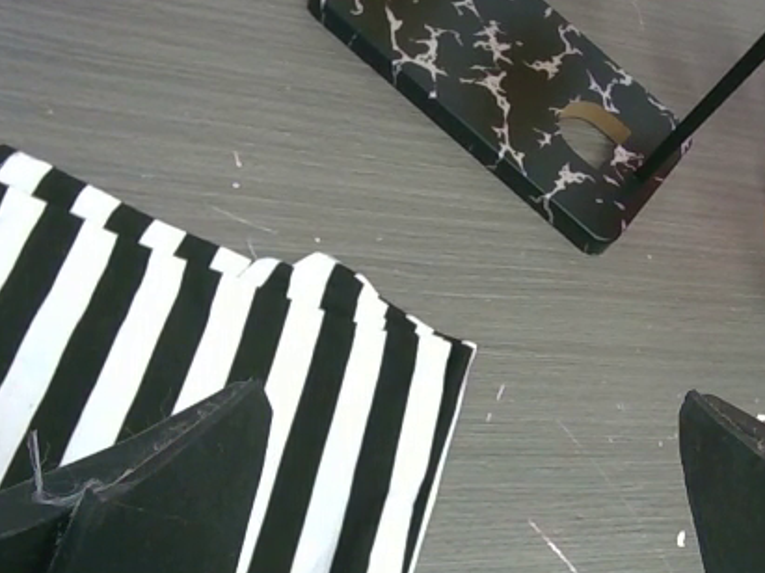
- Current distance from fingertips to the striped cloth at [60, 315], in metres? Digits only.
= 0.287
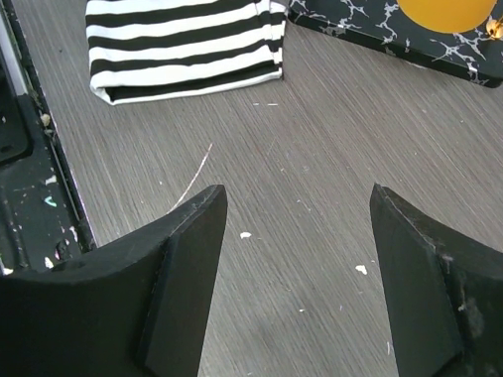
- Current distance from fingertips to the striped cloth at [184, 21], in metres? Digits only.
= 0.351
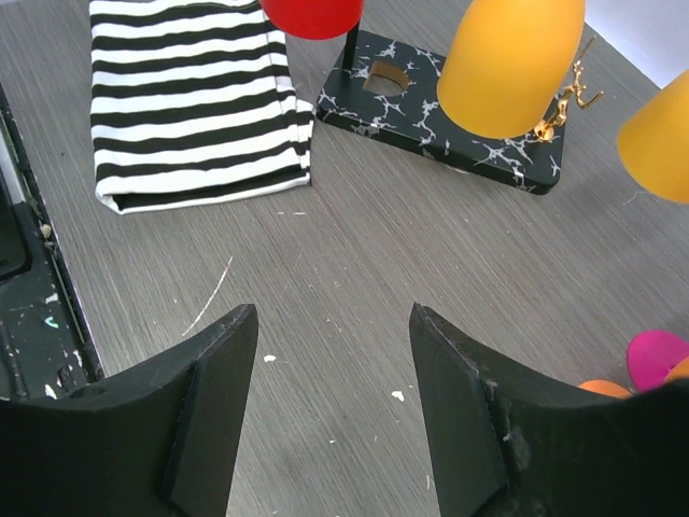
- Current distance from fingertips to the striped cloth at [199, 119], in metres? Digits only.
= 0.348
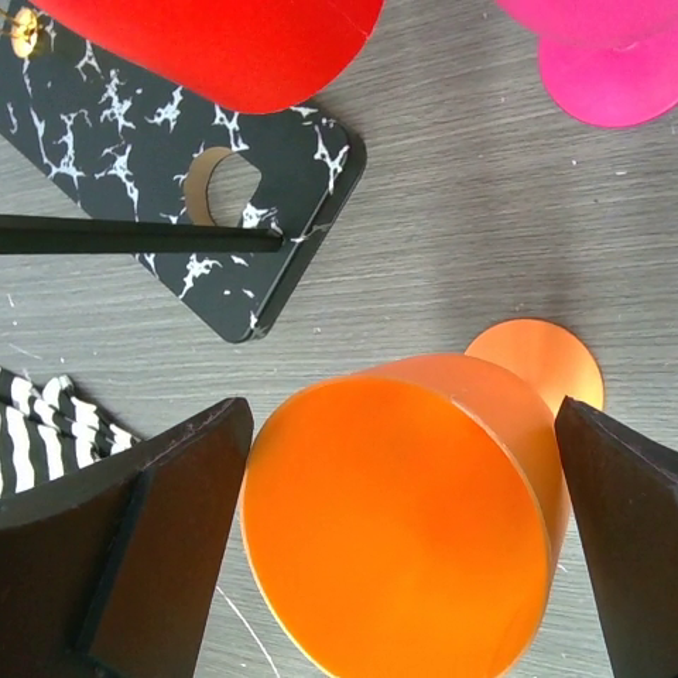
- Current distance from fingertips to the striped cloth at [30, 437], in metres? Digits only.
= 0.395
